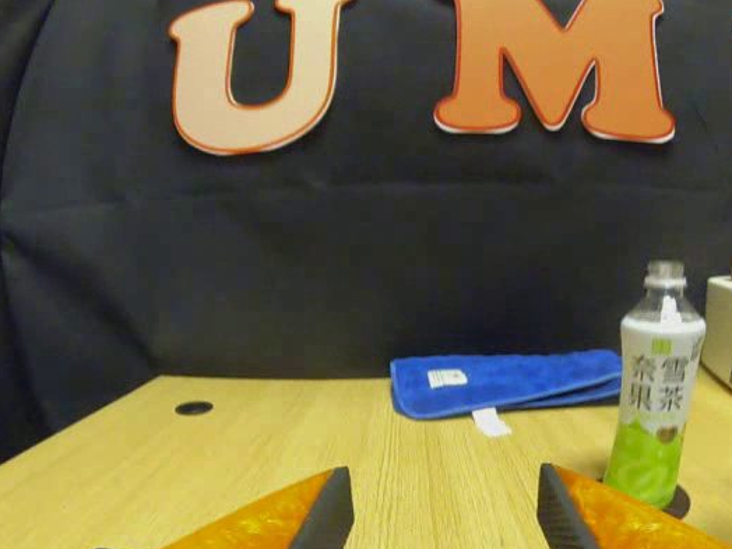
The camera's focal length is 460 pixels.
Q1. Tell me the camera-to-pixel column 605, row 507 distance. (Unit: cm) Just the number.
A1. 9.7

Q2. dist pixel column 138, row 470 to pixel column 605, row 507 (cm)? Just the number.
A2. 46.1

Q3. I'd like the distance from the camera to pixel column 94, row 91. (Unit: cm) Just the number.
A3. 59.5

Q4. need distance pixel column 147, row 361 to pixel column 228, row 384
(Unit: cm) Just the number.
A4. 16.8

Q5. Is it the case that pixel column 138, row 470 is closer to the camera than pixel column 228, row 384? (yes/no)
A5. Yes

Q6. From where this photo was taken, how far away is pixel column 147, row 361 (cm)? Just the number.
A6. 71.1

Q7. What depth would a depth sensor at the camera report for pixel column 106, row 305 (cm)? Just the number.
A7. 66.6

